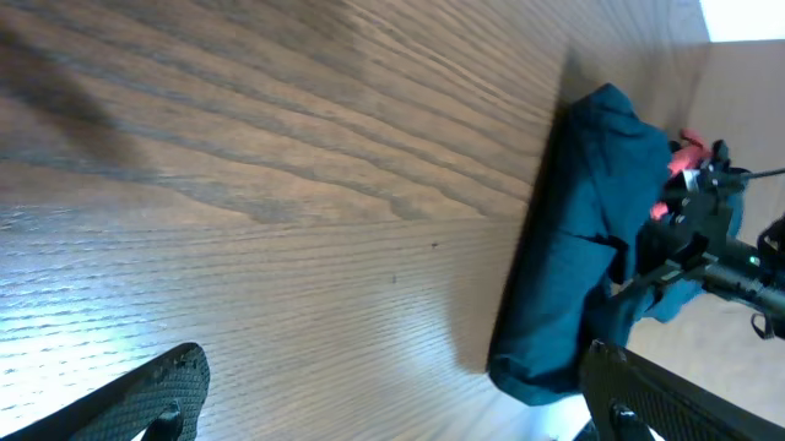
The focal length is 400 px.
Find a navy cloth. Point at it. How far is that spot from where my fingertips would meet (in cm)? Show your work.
Where the fingertips would meet: pixel (391, 361), depth ≈ 9.5 cm
Navy cloth: pixel (559, 312), depth ≈ 34.7 cm
Ahead = object depth − fingertip depth = 34.7 − 9.5 = 25.2 cm
Right of the fingertips ≈ 14.4 cm
Down from the fingertips ≈ 4.7 cm
Total distance = √(ahead² + right² + down²) = √(25.2² + 14.4² + 4.7²) = 29.4 cm
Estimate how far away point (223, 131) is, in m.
0.144
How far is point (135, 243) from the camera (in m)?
0.131
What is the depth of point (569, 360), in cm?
36.0
